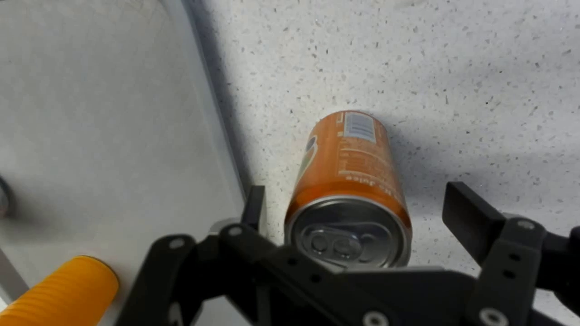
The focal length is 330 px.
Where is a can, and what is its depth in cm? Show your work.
Position in the image: (347, 222)
Edges: (294, 189), (401, 189)
Apparent size = 401 - 294 = 107 px
Physical size ≈ 4.8 cm
Depth = focal length * physical size / apparent size = 330 * 4.8 / 107 = 14.8 cm
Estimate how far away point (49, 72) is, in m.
0.241
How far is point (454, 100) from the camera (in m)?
0.207
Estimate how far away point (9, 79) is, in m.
0.248
